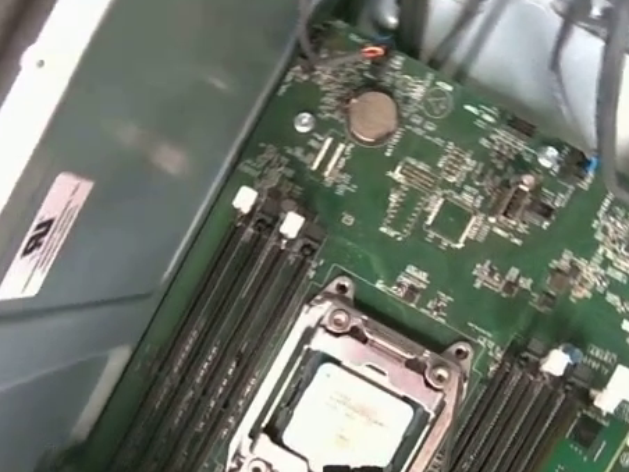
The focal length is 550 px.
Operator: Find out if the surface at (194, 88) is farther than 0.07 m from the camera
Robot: Yep
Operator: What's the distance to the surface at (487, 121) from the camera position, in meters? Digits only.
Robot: 0.229
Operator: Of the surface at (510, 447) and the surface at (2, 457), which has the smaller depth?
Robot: surface at (2, 457)
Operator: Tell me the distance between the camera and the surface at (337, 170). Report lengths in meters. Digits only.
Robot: 0.229
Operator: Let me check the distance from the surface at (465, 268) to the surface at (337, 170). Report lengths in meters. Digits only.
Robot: 0.066
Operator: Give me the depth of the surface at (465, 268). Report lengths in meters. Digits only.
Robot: 0.226
